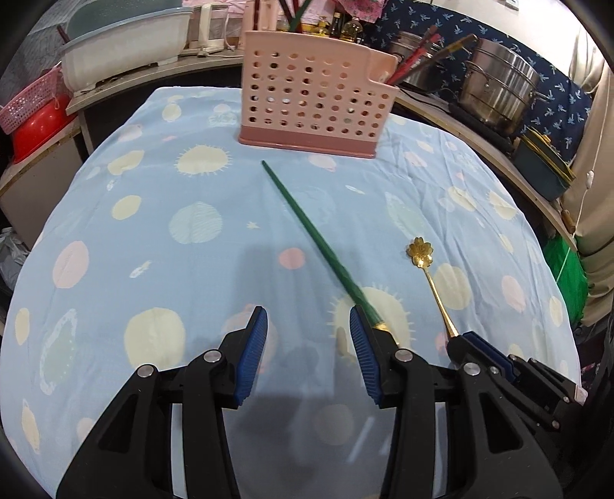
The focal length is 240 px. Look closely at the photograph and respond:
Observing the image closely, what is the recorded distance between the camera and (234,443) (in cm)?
9.0

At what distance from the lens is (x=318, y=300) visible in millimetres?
156

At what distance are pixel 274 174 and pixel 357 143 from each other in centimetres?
12.4

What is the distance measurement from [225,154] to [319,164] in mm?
110

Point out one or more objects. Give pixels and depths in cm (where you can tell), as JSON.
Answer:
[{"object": "spoon", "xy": [428, 276], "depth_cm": 18.5}, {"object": "blue cloth", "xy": [153, 230], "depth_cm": 16.7}, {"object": "pink perforated utensil holder", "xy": [315, 96], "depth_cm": 22.4}, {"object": "white basin", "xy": [122, 46]}, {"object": "chopstick", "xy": [318, 241], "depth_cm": 18.6}]

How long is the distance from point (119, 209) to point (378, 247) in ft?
0.803

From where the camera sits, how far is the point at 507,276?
7.94 inches

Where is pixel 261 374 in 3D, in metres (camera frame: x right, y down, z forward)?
(-0.026, 0.071, 0.119)

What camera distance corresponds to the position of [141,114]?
11.40 inches

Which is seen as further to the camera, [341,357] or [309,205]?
[309,205]

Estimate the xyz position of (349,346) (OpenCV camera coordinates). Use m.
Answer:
(0.027, 0.061, 0.138)

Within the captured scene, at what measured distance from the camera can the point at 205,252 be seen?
165 mm

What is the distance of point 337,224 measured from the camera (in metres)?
0.205

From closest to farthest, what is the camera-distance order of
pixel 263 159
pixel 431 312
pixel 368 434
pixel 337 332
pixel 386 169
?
pixel 368 434, pixel 337 332, pixel 431 312, pixel 263 159, pixel 386 169

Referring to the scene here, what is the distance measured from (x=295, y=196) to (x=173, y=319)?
0.495ft

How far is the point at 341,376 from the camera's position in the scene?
0.411 feet

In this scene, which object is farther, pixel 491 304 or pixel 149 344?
pixel 491 304

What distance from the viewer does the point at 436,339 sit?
150 mm
